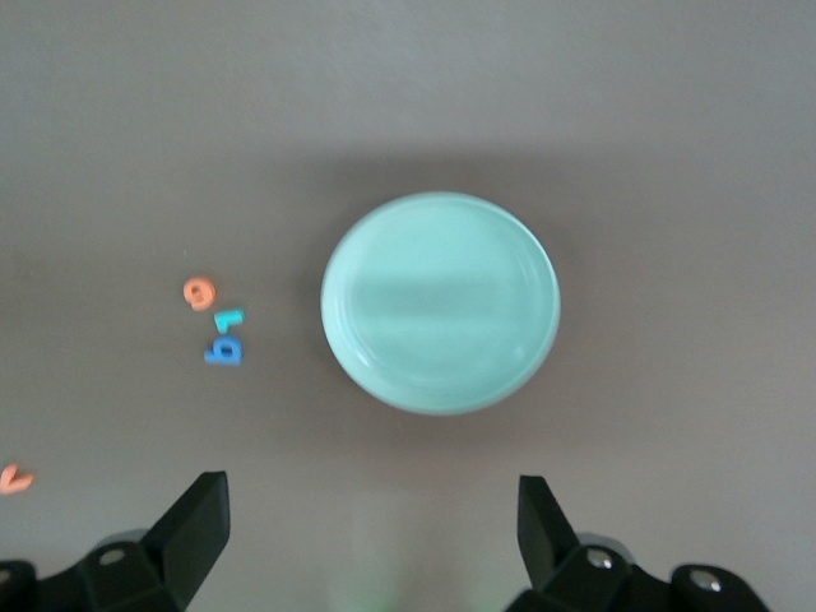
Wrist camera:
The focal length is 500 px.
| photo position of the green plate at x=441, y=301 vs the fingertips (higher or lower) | higher |
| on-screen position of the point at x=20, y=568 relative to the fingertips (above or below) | below |
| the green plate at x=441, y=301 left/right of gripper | right |
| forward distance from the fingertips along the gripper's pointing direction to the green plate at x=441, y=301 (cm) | 27.6 |
